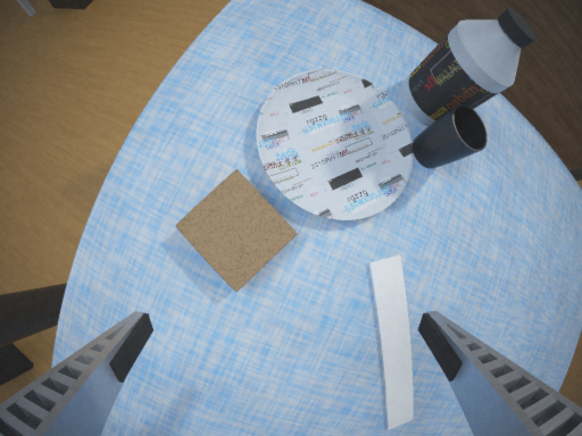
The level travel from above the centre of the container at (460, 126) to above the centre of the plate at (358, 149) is 9.4 cm.
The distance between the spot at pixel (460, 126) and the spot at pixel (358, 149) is 9.9 cm.
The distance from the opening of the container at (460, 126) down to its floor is 6.1 cm.
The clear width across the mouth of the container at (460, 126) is 3.7 cm.
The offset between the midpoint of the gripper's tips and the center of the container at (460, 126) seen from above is 19.1 cm.
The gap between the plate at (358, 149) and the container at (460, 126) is 0.7 cm.
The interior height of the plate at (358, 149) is 0.9 cm.
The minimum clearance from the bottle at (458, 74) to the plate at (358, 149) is 2.2 cm.
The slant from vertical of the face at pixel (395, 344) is 90°.
